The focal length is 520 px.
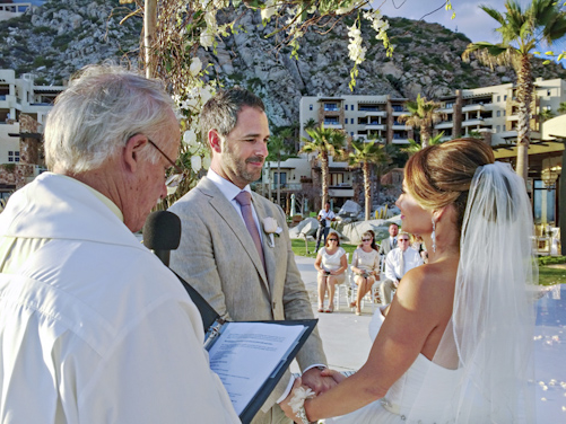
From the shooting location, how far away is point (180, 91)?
3372 millimetres

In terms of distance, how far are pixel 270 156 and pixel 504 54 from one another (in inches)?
1905

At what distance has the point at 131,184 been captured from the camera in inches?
52.5

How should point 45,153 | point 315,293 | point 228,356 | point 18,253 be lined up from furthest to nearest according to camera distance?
point 315,293 → point 228,356 → point 45,153 → point 18,253

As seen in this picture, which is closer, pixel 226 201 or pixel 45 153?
pixel 45 153

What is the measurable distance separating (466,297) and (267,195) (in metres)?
59.1

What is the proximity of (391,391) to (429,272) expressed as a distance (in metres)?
0.60

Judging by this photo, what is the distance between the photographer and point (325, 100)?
252ft

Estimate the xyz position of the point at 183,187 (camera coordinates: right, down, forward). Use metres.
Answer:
(-0.63, -0.16, 3.34)

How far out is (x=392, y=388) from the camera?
2.37 m

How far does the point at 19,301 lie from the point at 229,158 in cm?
172

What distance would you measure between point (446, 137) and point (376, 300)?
71710mm

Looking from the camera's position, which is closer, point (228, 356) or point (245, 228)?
point (228, 356)

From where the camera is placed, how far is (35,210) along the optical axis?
1118 millimetres

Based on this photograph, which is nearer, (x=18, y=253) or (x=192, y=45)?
(x=18, y=253)

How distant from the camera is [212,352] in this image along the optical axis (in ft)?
5.91

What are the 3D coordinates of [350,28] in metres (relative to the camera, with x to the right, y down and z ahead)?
(0.49, -1.32, 3.71)

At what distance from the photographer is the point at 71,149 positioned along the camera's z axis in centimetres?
128

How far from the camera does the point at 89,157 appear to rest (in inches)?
50.2

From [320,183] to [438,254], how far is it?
63.9 meters

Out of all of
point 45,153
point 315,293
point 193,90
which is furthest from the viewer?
point 315,293

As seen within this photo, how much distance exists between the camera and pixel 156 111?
4.48 ft

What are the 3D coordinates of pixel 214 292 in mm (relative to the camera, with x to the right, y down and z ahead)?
(-309, 364, 2351)
